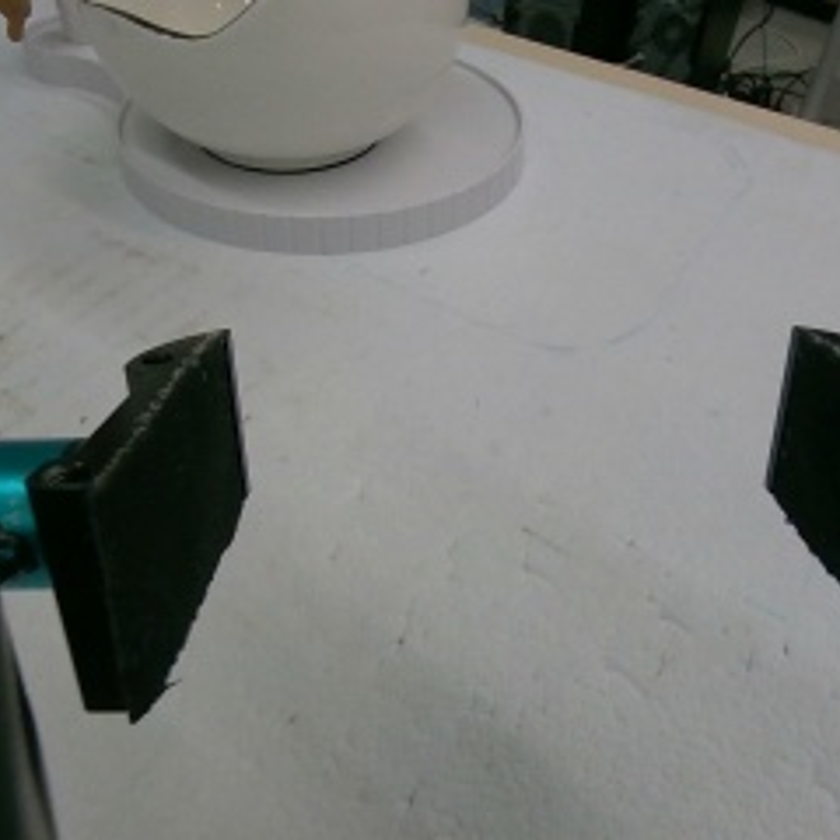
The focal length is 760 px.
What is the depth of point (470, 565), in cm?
18.3
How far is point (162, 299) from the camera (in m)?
0.246
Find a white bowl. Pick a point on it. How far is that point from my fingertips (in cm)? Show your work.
Where the fingertips would meet: pixel (507, 463), depth ≈ 11.2 cm
White bowl: pixel (281, 78), depth ≈ 23.3 cm
Forward = object depth − fingertip depth = 23.3 − 11.2 = 12.1 cm
Right of the fingertips ≈ -5.9 cm
Down from the fingertips ≈ -11.1 cm
Straight-line distance = √(forward² + right² + down²) = √(12.1² + (-5.9)² + (-11.1)²) = 17.4 cm
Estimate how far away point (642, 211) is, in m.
0.301
